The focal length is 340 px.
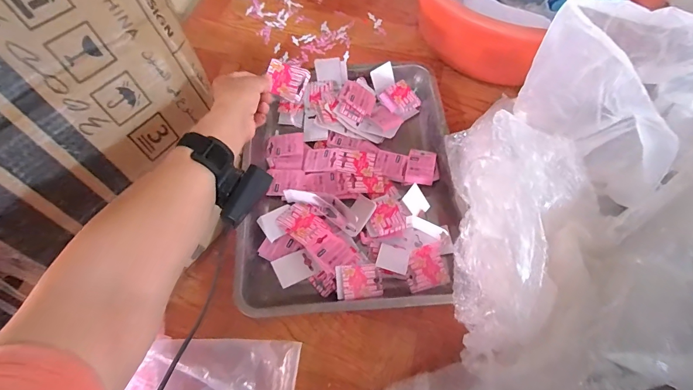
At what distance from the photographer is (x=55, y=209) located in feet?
1.293

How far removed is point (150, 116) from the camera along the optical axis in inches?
17.48

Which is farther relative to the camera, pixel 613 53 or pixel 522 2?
pixel 522 2

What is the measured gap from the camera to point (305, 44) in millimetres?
752

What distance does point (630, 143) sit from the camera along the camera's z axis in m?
0.365

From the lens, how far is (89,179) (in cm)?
41.2

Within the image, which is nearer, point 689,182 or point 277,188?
point 689,182

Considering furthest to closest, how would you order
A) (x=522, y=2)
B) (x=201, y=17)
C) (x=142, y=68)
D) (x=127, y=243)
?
(x=201, y=17)
(x=522, y=2)
(x=142, y=68)
(x=127, y=243)

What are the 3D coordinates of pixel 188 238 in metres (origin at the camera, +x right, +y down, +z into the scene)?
(-0.145, 0.040, 0.317)

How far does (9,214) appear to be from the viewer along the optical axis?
0.364 metres

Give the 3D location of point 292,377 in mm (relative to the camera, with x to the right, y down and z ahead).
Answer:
(-67, 228, 429)

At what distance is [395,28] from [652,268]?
657 millimetres

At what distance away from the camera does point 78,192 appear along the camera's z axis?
40.7 cm

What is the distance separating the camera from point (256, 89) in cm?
42.8

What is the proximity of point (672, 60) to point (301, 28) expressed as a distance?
0.649 meters

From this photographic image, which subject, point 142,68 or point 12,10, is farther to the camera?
point 142,68

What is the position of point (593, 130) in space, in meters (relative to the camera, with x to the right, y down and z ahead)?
(0.270, -0.070, 0.377)

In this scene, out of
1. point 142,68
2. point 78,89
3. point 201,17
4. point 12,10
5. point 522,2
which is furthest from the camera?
point 201,17

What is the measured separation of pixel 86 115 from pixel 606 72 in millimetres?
560

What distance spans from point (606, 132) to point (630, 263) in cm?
14.2

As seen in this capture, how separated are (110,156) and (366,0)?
2.278ft

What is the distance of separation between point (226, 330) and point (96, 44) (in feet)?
1.324

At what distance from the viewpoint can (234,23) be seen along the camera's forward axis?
0.809 meters
